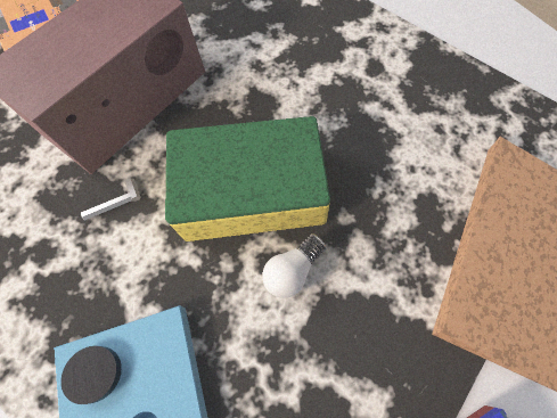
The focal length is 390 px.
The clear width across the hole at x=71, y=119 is 0.7 cm.
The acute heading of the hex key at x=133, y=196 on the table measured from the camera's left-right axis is 25°.
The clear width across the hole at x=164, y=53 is 3.3 cm.
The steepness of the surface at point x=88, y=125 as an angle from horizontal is 90°.
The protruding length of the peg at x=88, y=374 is 0.6 cm.
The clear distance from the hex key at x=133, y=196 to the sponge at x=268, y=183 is 2.8 cm.
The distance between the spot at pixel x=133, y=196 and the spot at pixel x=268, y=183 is 9.8 cm.
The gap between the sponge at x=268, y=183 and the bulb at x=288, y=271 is 0.9 cm.
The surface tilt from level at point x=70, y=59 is 0°.
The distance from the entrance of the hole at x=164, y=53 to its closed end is 1.0 cm.
